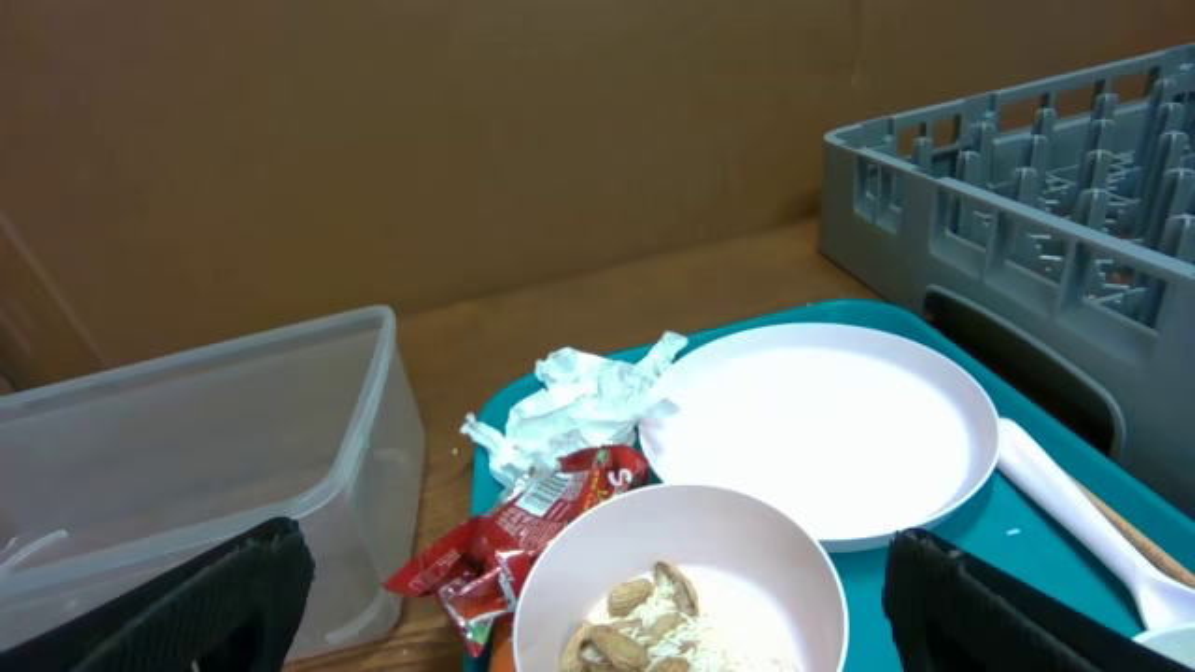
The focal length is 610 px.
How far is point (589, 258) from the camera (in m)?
0.61
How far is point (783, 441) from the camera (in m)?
0.34
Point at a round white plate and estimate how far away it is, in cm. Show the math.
Position in the image: (831, 420)
Edge pixels: (675, 365), (977, 489)
Size in pixels = sqrt((977 - 675)**2 + (489 - 365)**2) = 326 px
Actual size ~ 17.6 cm
Depth = focal length * actual size / size in pixels = 610 * 17.6 / 326 = 32.9 cm
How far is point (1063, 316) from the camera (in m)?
0.31
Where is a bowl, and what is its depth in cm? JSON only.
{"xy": [753, 560], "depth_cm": 25.5}
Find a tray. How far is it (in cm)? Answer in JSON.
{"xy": [1001, 529], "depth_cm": 26.9}
